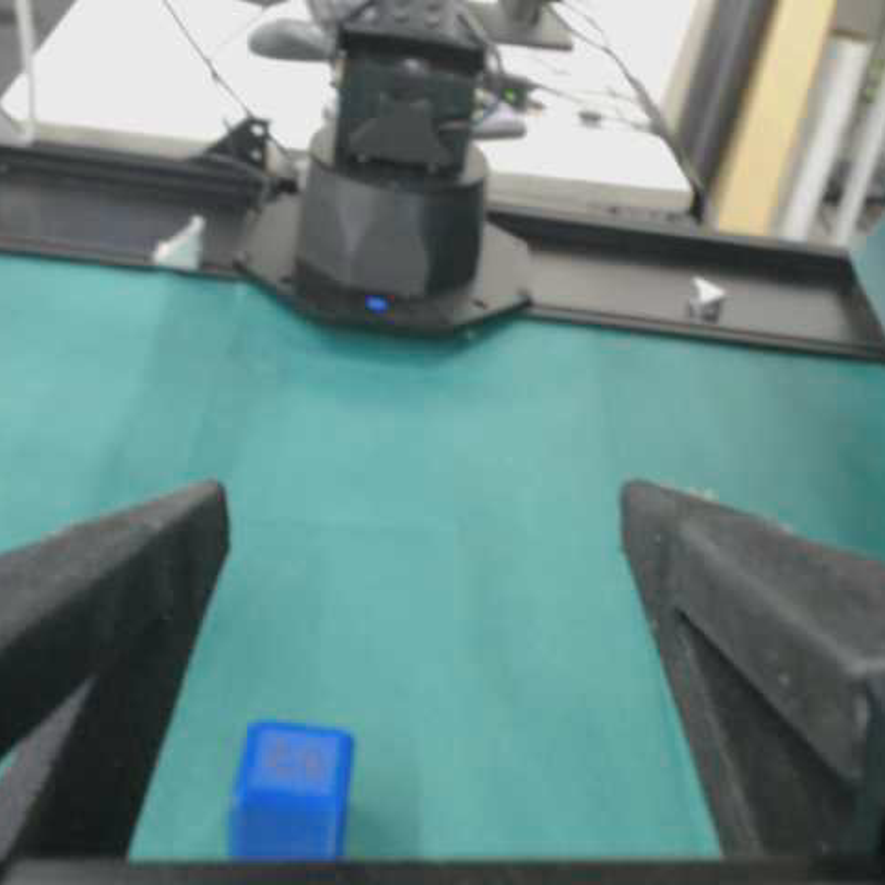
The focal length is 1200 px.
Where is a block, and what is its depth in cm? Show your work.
Position in the image: (292, 791)
Endpoints: (236, 788), (346, 798)
Apparent size = √((346 - 236)² + (798 - 788)²) = 110 px
Actual size ≈ 3.8 cm
Distance from the camera = focal length × actual size / apparent size = 1200 × 3.8 / 110 = 41.5 cm
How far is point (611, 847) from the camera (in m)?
0.459
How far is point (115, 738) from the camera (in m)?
0.125
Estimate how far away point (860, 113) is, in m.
1.816
